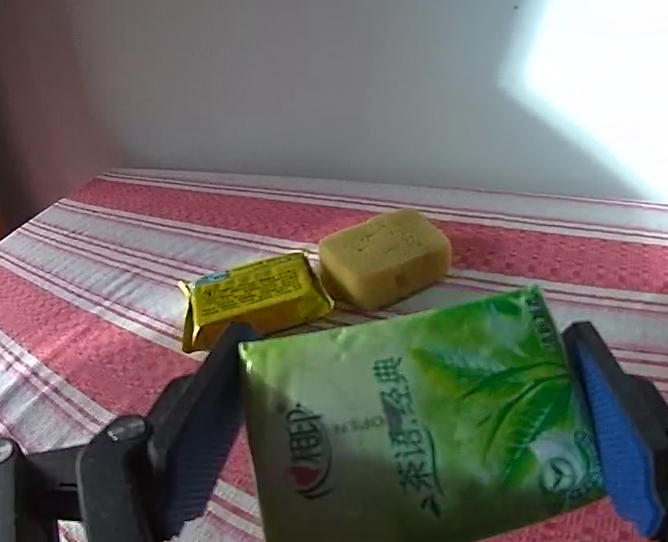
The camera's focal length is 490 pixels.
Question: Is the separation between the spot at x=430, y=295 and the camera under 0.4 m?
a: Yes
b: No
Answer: a

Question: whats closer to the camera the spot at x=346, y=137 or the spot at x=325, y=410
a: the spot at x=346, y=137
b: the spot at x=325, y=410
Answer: b

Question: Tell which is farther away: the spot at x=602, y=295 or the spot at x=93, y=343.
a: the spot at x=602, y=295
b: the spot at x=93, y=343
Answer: b

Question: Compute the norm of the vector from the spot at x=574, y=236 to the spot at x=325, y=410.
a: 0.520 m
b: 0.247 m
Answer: b

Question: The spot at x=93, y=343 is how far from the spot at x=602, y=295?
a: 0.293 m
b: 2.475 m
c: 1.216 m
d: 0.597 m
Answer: a

